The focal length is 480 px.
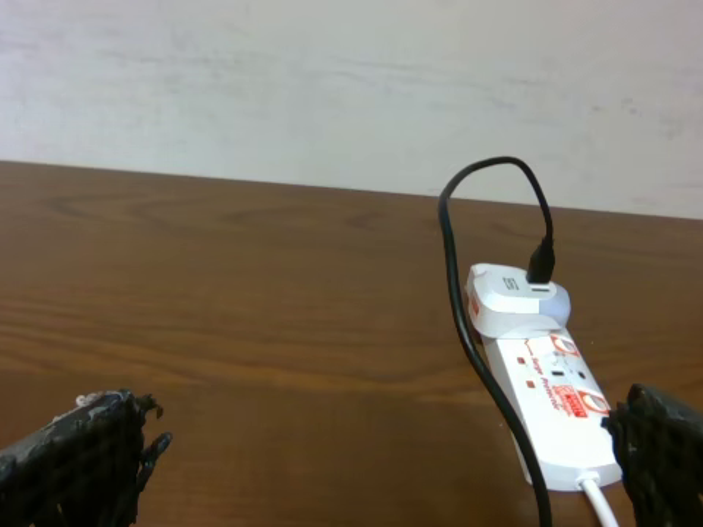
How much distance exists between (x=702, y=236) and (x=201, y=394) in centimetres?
63.0

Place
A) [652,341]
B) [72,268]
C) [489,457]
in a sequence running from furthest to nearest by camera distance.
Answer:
[72,268]
[652,341]
[489,457]

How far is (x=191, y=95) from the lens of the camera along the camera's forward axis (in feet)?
1.871

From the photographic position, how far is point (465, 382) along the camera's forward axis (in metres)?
0.335

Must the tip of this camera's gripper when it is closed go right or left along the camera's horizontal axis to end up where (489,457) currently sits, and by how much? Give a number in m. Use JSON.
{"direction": "right", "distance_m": 0.080}

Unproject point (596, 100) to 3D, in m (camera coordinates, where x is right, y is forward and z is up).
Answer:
(0.294, 0.555, 0.196)

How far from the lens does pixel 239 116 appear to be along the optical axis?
1.906 feet

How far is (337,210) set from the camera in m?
0.564

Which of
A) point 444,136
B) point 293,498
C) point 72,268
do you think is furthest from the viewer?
point 444,136

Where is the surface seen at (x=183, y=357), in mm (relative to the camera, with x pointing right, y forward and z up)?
(-119, 343, -67)

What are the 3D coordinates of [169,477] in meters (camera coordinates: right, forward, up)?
(-0.100, 0.264, -0.118)

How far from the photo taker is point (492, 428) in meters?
0.302

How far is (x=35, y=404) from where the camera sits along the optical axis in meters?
0.303

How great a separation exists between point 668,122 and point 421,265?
0.380 m

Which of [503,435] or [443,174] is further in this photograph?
[443,174]

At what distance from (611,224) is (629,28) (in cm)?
23.3

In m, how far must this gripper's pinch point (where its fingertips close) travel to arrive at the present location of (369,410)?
0.225

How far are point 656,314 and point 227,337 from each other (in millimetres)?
391

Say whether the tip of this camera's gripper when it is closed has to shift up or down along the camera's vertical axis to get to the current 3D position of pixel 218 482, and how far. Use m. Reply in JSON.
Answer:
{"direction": "down", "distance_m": 0.086}

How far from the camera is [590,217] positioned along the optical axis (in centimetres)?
61.9

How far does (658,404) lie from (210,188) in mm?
584

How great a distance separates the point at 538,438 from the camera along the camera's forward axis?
27.7 cm

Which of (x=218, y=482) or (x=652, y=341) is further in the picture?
(x=652, y=341)

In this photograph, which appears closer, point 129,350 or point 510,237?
point 129,350

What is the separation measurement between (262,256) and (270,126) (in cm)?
20.1

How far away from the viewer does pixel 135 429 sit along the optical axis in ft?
0.310

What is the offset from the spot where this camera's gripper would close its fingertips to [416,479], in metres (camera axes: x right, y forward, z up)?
(0.034, 0.175, -0.089)
